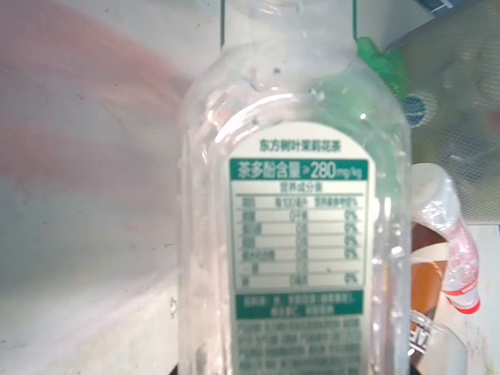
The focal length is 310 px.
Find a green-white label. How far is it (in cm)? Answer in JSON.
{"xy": [298, 169], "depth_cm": 6.3}
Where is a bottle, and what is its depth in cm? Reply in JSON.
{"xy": [444, 218], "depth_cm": 25.2}
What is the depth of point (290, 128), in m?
0.063
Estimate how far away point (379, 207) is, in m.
0.069
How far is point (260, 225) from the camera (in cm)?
6.3
